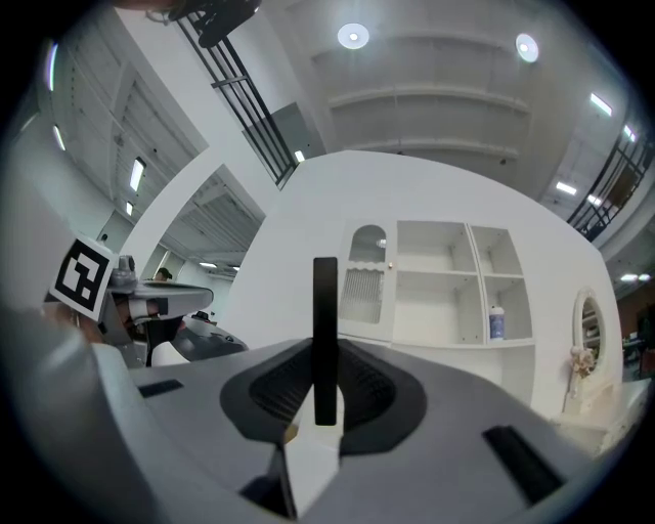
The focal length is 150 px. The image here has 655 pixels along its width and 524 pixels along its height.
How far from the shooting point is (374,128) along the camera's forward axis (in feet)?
11.461

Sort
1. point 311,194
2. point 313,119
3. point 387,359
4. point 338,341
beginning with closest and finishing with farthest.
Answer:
point 387,359, point 338,341, point 311,194, point 313,119

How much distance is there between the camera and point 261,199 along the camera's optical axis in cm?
166.9

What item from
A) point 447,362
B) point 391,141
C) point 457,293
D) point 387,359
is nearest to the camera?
point 387,359

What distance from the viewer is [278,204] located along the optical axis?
1.802 meters

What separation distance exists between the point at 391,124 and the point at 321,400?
17.409 feet

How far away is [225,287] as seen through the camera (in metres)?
4.894

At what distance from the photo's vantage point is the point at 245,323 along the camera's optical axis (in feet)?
3.476

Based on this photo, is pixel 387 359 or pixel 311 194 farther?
pixel 311 194

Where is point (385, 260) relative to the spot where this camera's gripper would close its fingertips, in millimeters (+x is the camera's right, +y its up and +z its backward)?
(274, 58, -602)

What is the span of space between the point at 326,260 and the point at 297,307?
971 millimetres

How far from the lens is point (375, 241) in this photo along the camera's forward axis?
78.4 cm

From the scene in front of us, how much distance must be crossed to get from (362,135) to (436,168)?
11.809ft

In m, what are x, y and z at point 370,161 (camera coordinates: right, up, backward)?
(0.537, 1.286, -1.741)

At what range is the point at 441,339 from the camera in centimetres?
65.6

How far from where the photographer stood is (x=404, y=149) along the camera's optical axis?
3747mm

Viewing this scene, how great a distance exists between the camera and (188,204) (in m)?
1.902

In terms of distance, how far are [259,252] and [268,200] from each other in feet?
2.506

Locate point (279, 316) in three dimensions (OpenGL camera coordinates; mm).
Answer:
(-339, -382, -1007)

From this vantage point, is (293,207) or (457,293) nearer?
(457,293)

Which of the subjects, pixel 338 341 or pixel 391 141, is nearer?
pixel 338 341

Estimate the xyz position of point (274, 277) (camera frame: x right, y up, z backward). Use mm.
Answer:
(-437, -132, -1202)

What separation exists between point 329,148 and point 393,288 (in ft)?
14.180

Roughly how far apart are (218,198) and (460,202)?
267.1 cm

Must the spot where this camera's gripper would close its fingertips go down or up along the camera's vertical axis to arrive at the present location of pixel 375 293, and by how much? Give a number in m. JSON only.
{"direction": "down", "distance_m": 0.085}

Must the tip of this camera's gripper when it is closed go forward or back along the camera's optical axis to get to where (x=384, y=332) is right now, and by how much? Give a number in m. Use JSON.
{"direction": "forward", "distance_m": 0.447}

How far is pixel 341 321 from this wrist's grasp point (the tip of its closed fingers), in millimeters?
561
